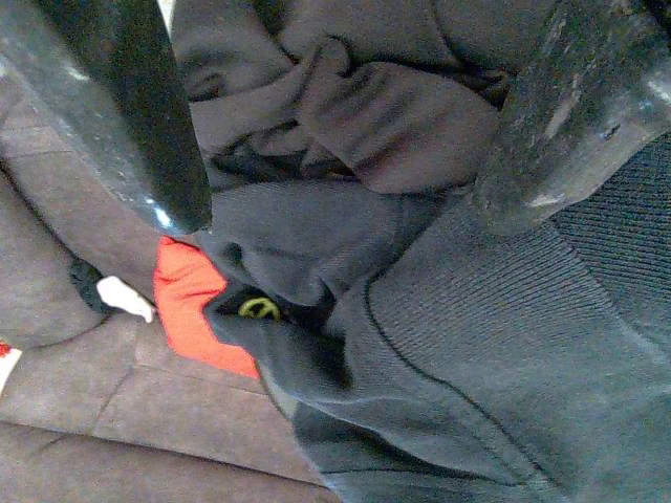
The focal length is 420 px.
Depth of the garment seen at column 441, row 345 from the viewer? 115 mm
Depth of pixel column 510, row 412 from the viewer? 131 mm
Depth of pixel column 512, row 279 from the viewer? 105 mm
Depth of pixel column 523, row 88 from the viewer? 75 mm
